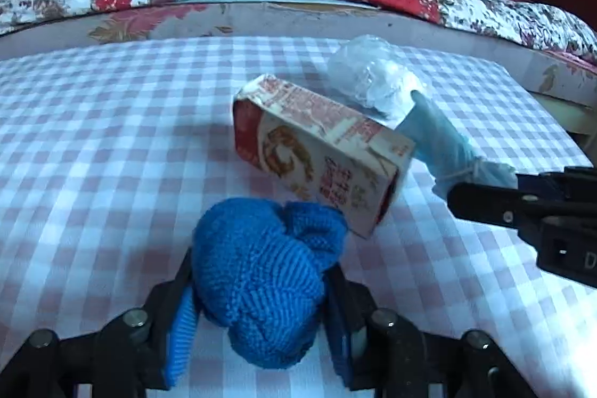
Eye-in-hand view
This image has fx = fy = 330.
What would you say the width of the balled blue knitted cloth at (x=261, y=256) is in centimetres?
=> 4.2 cm.
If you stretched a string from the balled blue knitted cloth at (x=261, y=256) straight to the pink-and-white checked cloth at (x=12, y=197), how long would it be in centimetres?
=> 20.6 cm.
